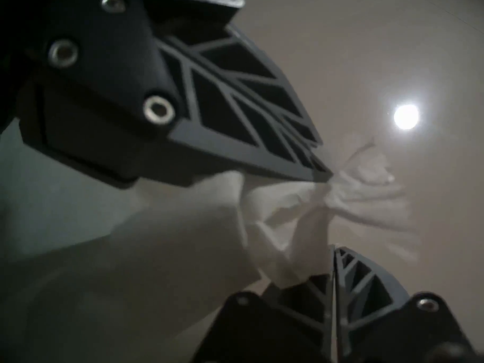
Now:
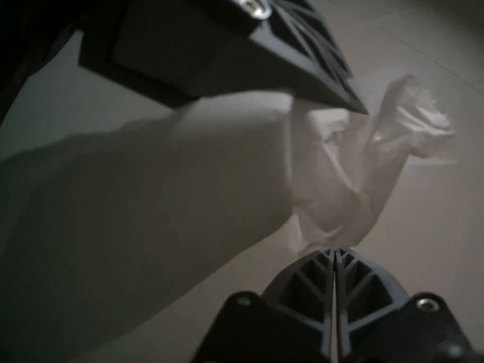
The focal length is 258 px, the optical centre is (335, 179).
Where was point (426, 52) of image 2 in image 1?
[467, 19]
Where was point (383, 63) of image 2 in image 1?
[431, 27]
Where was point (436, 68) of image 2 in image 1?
[478, 34]
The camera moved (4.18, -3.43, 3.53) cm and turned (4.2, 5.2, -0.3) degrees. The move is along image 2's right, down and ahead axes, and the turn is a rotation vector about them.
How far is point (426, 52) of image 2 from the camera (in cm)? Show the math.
Match in image 1: (467, 19)
Lens distortion: too large to triangulate
Depth ~ 41.5 cm
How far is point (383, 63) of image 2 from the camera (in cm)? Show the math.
Match in image 1: (431, 27)
Lens distortion: too large to triangulate
Depth ~ 33.7 cm
